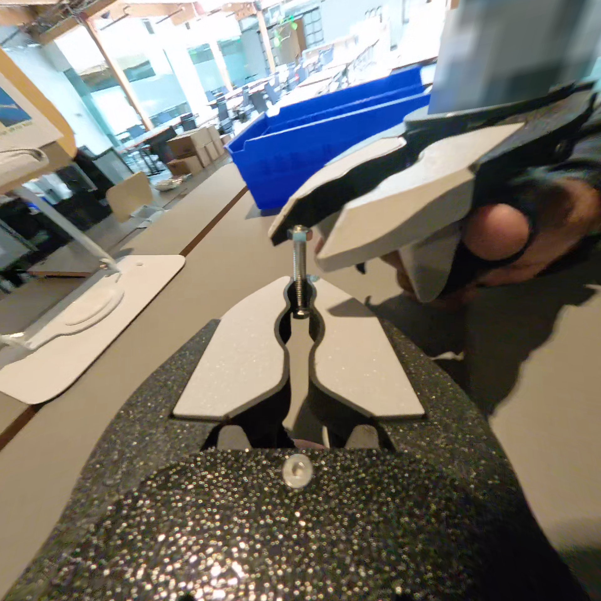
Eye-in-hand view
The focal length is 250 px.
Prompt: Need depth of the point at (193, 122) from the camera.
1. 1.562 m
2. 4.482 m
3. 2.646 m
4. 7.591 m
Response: 2.

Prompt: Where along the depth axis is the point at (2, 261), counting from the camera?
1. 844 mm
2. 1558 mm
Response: 2.

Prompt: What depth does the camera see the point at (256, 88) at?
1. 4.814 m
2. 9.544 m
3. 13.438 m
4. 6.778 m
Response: 1.

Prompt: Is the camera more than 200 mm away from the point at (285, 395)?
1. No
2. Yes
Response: 1.

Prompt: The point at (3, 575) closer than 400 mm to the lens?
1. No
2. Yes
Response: 2.

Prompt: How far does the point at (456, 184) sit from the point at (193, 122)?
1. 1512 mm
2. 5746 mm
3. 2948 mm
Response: 2.

